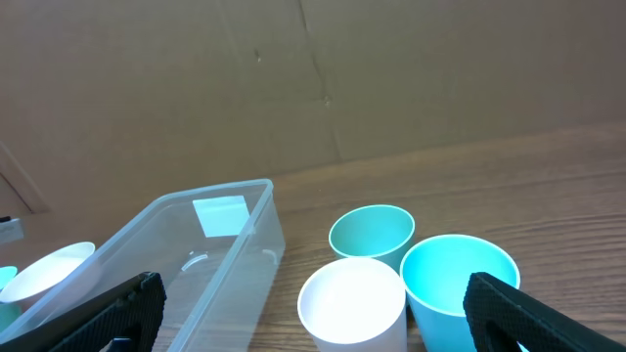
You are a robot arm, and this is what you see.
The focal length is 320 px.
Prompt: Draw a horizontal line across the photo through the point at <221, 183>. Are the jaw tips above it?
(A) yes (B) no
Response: B

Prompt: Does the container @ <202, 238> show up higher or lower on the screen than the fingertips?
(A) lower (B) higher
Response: B

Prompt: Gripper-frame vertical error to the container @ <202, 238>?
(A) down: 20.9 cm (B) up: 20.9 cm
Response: A

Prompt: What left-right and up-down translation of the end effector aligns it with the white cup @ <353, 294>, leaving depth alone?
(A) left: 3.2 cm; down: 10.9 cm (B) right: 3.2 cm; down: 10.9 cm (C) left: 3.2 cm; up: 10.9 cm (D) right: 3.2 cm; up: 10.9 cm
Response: B

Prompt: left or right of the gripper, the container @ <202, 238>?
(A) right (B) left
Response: B

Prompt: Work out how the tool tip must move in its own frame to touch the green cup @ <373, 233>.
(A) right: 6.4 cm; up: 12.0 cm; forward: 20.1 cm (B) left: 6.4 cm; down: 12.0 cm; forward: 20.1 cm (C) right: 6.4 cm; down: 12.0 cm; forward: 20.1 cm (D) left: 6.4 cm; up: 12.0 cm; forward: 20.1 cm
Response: C

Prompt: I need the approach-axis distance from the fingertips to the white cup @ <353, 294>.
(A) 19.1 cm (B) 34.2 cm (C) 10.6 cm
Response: C

